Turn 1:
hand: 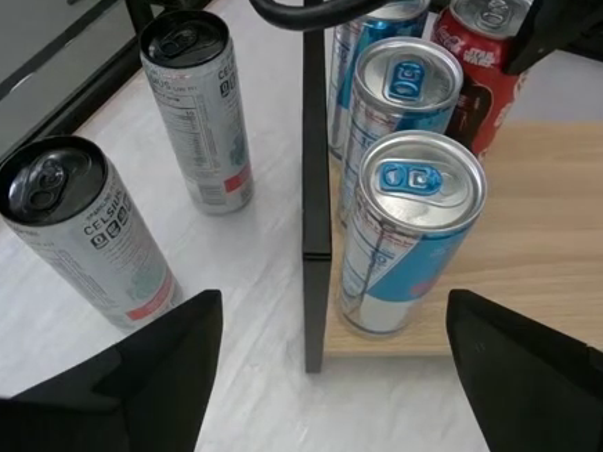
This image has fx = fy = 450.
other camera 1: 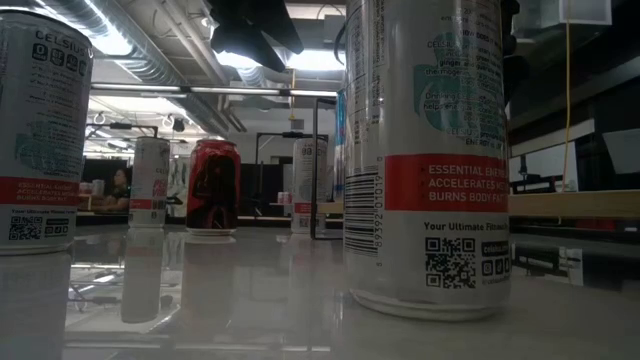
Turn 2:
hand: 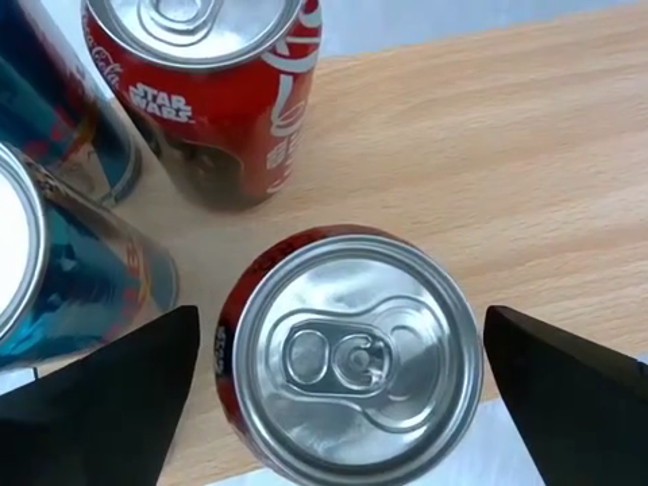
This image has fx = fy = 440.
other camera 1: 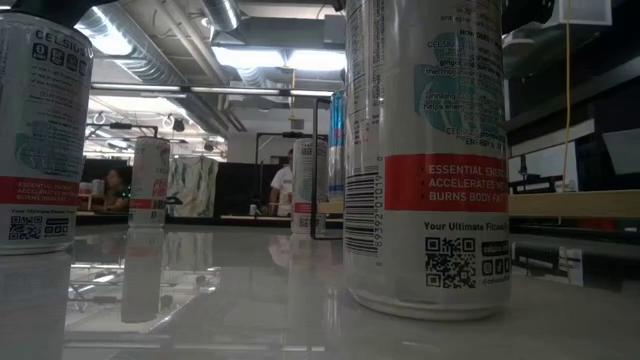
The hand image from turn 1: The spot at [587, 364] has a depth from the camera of 2.7 inches.
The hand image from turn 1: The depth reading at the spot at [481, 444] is 11.5 inches.
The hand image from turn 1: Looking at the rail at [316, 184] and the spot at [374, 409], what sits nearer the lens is the rail at [316, 184].
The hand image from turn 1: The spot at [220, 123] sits 11.5 inches from the camera.
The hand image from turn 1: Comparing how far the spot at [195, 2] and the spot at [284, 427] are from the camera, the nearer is the spot at [284, 427].
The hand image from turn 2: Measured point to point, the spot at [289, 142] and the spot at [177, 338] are 3.5 inches apart.
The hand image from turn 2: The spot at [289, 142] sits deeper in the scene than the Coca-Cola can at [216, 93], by 1.9 inches.
